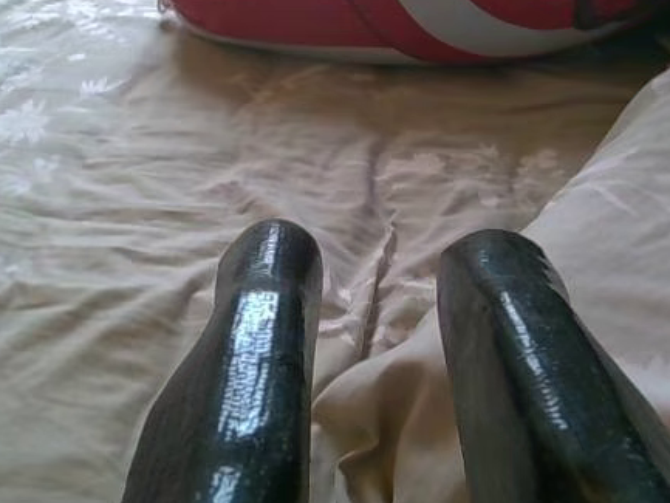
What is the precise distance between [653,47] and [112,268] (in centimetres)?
66.6

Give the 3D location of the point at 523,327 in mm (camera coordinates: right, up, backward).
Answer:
(22, -9, -73)

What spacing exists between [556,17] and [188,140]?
16.31 inches

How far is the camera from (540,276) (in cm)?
8.4

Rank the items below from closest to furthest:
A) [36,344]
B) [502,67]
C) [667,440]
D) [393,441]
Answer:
[667,440] → [393,441] → [36,344] → [502,67]

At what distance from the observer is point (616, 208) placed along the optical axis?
1.305 ft

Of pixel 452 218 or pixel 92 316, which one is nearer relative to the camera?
pixel 92 316

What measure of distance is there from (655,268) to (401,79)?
1.485ft

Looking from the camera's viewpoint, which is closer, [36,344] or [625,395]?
[625,395]

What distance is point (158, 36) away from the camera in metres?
0.82

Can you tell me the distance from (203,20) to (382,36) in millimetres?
229

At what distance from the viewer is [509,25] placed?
26.14 inches

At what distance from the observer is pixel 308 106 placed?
696 mm

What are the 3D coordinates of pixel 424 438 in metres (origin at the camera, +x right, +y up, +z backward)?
(0.044, -0.093, -0.315)

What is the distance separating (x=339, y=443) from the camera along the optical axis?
0.36 m

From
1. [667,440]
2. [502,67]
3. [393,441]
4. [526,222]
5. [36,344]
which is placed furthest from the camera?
[502,67]

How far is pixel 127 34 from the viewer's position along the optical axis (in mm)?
829

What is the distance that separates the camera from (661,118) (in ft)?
1.64

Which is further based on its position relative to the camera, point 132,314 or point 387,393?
point 132,314

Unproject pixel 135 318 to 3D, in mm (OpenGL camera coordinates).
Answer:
(-146, -48, -455)

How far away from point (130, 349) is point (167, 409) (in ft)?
1.28

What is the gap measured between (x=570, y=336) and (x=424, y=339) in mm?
264

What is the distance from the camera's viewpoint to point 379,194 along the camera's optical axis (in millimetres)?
580
